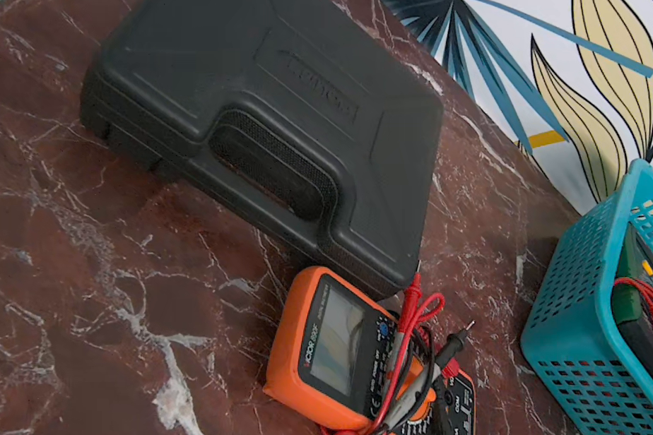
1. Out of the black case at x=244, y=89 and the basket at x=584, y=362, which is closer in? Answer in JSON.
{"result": "black case"}
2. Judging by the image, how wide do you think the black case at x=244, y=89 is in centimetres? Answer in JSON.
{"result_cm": 22.6}
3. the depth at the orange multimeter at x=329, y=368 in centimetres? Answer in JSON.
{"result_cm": 27.8}
